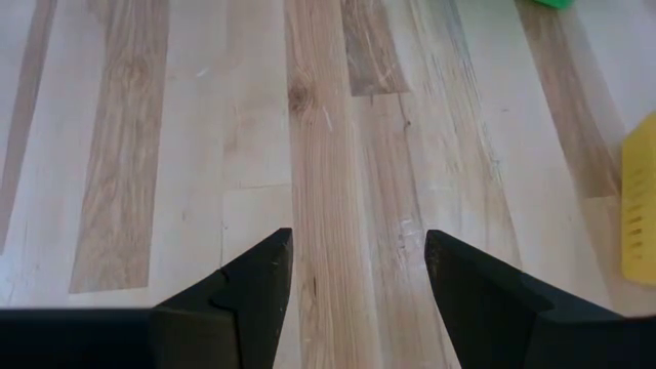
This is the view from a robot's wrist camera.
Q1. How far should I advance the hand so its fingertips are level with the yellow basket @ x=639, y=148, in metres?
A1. 0.092 metres

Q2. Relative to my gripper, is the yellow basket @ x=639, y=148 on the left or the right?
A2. right

